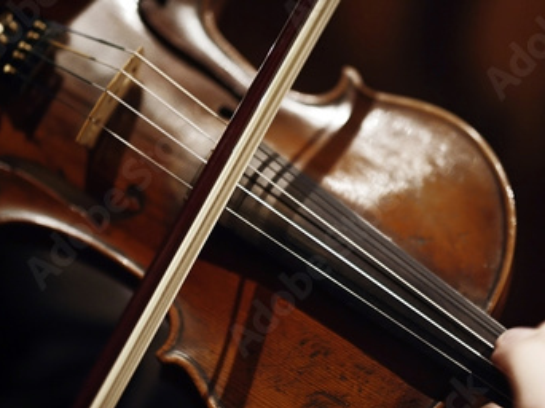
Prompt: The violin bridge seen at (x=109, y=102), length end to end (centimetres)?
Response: 4.0 cm

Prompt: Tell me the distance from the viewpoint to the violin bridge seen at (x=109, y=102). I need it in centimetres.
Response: 25.3 cm

